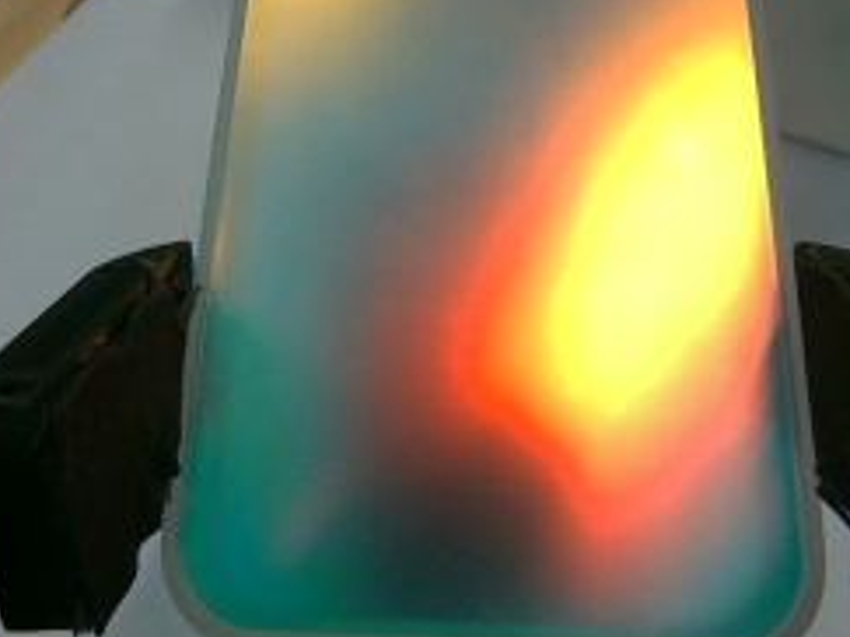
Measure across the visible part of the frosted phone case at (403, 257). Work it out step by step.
Real size ≈ 7.2 cm
Edge pixels: (204, 257), (774, 257)
Size in the image = 774 - 204 = 570 px
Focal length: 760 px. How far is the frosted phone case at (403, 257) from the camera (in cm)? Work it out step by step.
Depth = focal length × real size / size in the image = 760 × 7.2 / 570 = 9.6 cm
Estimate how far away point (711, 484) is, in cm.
8.7
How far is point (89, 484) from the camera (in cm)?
7.2
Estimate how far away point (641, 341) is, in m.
0.09
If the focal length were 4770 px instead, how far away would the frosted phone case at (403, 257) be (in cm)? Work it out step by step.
Depth = focal length × real size / size in the image = 4770 × 7.2 / 570 = 60.3 cm
